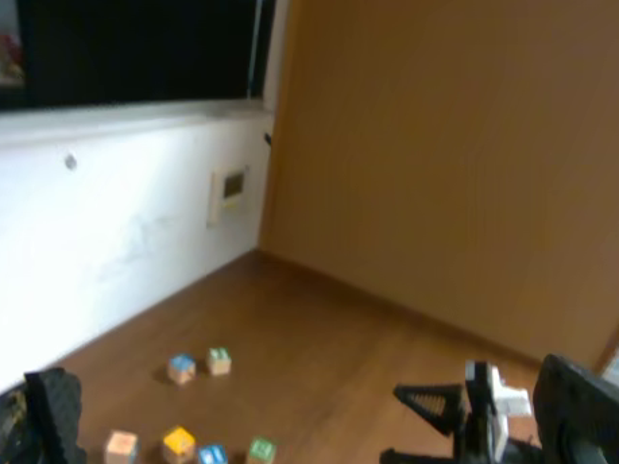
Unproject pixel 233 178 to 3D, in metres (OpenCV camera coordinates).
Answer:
(-0.174, -0.122, 1.001)

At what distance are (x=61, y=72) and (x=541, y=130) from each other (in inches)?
36.81

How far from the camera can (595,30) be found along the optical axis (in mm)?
748

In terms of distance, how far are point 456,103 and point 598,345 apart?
562 mm

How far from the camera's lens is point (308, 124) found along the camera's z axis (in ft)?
3.444

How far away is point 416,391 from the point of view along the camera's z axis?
53.8 centimetres

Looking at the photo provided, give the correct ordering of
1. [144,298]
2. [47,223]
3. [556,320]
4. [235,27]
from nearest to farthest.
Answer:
[47,223], [144,298], [556,320], [235,27]

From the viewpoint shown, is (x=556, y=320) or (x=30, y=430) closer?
(x=30, y=430)

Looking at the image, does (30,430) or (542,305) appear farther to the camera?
(542,305)

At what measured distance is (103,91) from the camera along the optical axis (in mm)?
957

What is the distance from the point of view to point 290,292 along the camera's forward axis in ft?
3.411

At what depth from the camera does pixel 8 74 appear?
74.3 centimetres

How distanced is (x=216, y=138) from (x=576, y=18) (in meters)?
0.678

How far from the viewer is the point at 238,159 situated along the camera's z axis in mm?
992

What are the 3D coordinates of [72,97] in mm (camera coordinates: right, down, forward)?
(-495, -280, 890)

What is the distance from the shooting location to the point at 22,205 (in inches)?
22.07

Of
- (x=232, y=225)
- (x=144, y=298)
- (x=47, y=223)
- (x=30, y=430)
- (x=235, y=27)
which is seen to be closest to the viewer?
(x=30, y=430)

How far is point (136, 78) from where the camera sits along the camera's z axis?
1.035 m

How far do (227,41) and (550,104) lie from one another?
89.6 cm

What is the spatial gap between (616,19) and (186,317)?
0.922 m

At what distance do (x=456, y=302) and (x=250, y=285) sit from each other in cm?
47.7

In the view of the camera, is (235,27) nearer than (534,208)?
No

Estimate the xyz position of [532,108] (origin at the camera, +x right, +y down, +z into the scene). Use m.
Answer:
(0.410, -0.228, 0.823)
